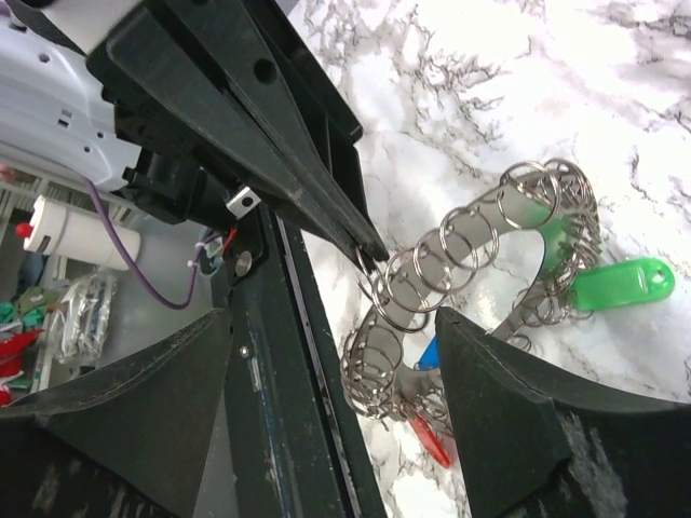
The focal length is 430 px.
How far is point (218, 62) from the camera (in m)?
0.150
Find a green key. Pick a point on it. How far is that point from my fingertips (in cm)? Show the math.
Where the fingertips would meet: pixel (331, 317), depth: about 14.9 cm
Green key: pixel (644, 280), depth: about 20.5 cm
Ahead = object depth - fingertip depth = 20.5 - 14.9 = 5.6 cm
Right of the fingertips: about 15.0 cm
Down from the fingertips: about -1.0 cm
Straight-line distance = sqrt(ahead^2 + right^2 + down^2) = sqrt(5.6^2 + 15.0^2 + (-1.0)^2) = 16.0 cm
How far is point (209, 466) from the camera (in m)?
0.428
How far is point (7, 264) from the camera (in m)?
2.324
